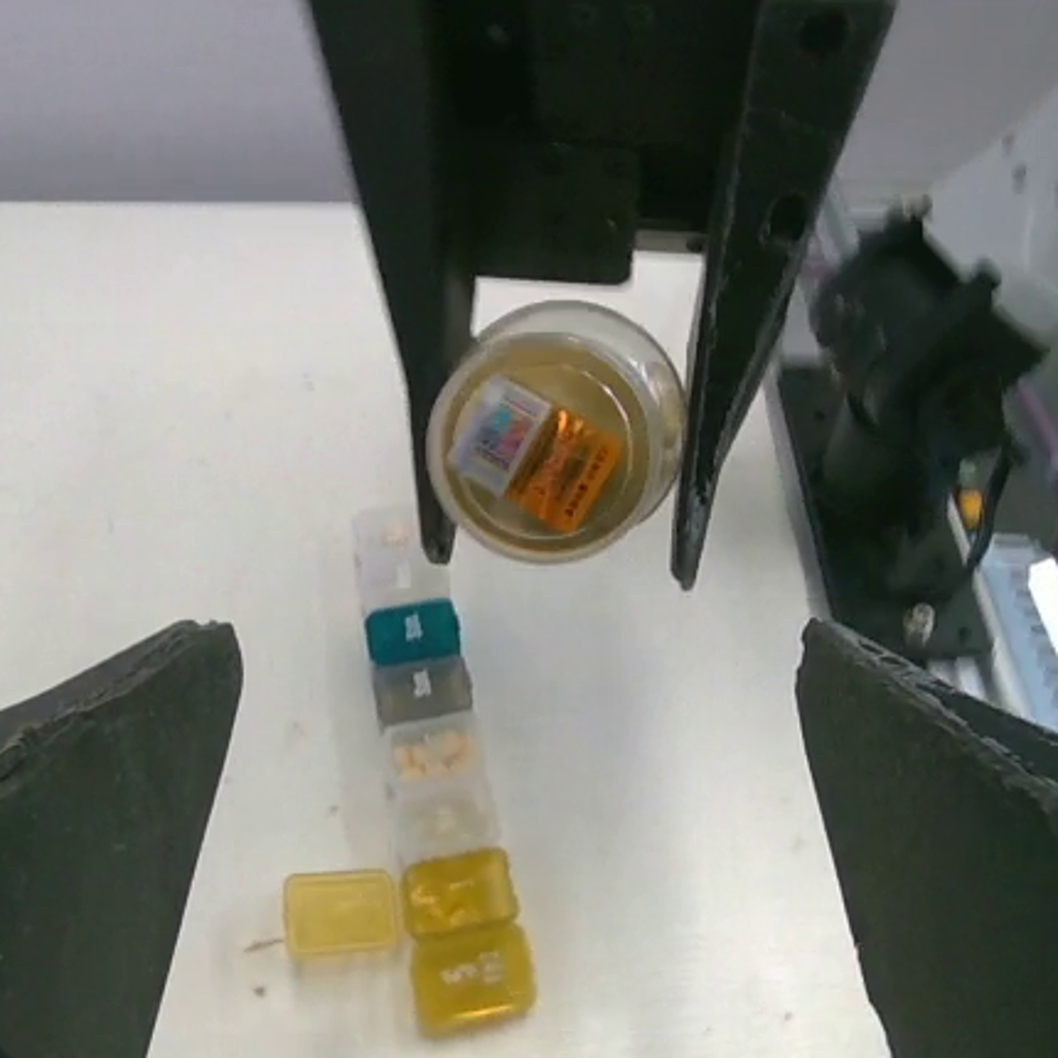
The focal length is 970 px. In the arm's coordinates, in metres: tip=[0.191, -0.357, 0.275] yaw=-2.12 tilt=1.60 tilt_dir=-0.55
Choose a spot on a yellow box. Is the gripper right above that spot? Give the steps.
Yellow box: pixel (473, 980)
Spot straight below the gripper: (512, 1055)
Offset right in the image ≈ -0.014 m
Offset up in the image ≈ 0.017 m
Image right, in the arm's axes = (cos(yaw), sin(yaw)) = (cos(-2.12), sin(-2.12)) = (-0.522, -0.853)
Image up, in the arm's axes = (-sin(yaw), cos(yaw)) = (0.853, -0.522)
Move = offset right · image right + offset up · image up = -0.014 · (-0.522, -0.853) + 0.017 · (0.853, -0.522) = (0.022, 0.003) m
Goal = tip + move = (0.191, -0.357) + (0.022, 0.003) = (0.213, -0.354) m
Length of the move = √(0.022² + 0.003²) = 0.022 m
Lined up (within 0.02 m)? 0.022 ≥ 0.02, so no
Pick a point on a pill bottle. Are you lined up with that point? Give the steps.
Pill bottle: pixel (554, 431)
Spot straight below the gripper: (512, 1055)
Offset right in the image ≈ 0.006 m
Offset up in the image ≈ 0.034 m
Image right, in the arm's axes = (cos(yaw), sin(yaw)) = (cos(-2.12), sin(-2.12)) = (-0.522, -0.853)
Image up, in the arm's axes = (-sin(yaw), cos(yaw)) = (0.853, -0.522)
Move = offset right · image right + offset up · image up = 0.006 · (-0.522, -0.853) + 0.034 · (0.853, -0.522) = (0.026, -0.023) m
Goal = tip + move = (0.191, -0.357) + (0.026, -0.023) = (0.217, -0.380) m
Length of the move = √(0.026² + (-0.023)²) = 0.035 m
Lined up (within 0.02 m)? 0.035 ≥ 0.02, so no
